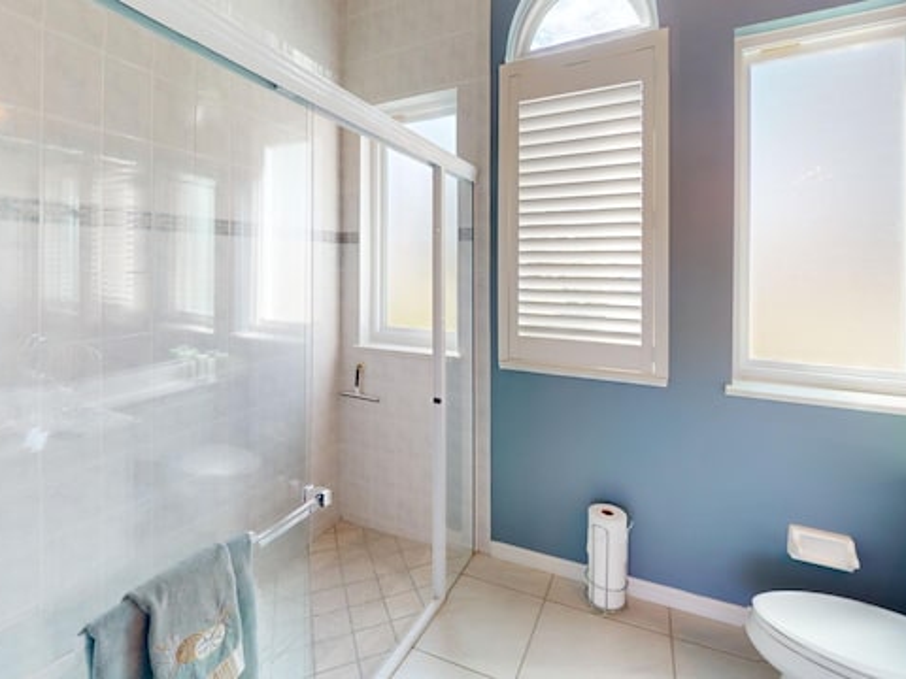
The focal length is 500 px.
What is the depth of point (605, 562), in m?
1.98
